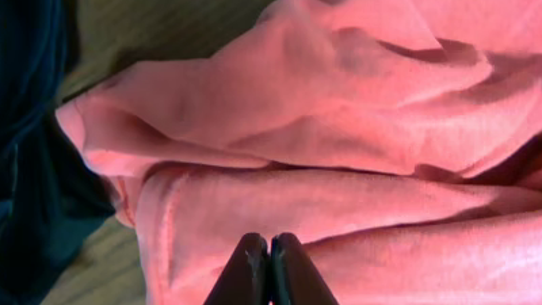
Swinging the camera right or left: which one points it more away from the red cloth at <443, 119>?
A: left B: right
A: left
Suppose I mirror this picture across its vertical axis. Would the red cloth at <443, 119> then appear on the left or right?
A: left B: right
A: left
